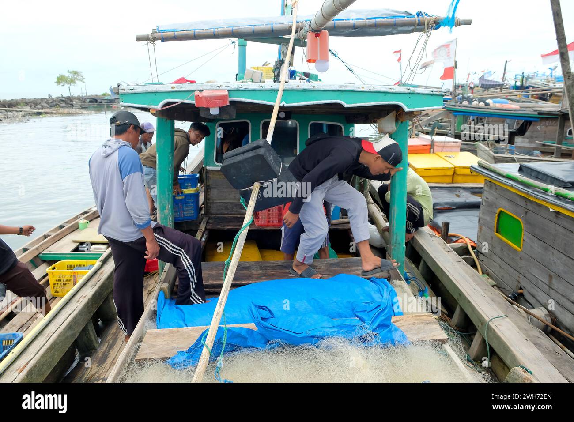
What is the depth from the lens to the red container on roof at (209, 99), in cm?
370.7
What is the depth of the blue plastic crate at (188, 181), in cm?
577.3
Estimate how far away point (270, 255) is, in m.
6.047
